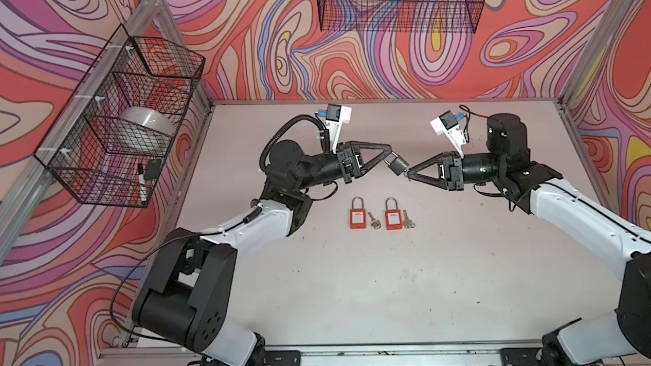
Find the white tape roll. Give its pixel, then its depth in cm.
(150, 121), 74.8 cm
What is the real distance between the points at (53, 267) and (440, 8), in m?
1.030
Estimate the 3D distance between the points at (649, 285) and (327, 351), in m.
0.600
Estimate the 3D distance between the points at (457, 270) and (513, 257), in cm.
15.0
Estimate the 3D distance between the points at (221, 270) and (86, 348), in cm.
52.6
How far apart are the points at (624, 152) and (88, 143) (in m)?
1.241
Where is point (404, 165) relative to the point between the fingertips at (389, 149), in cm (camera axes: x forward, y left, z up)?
0.6, -3.1, -3.1
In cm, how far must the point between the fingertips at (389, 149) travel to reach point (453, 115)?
13.9
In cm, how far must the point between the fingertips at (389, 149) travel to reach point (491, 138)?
19.0
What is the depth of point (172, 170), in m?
1.068
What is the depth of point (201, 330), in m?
0.442
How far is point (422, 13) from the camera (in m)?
1.059
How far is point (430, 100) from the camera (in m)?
1.279
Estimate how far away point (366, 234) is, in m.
0.944
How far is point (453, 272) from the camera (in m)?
0.880
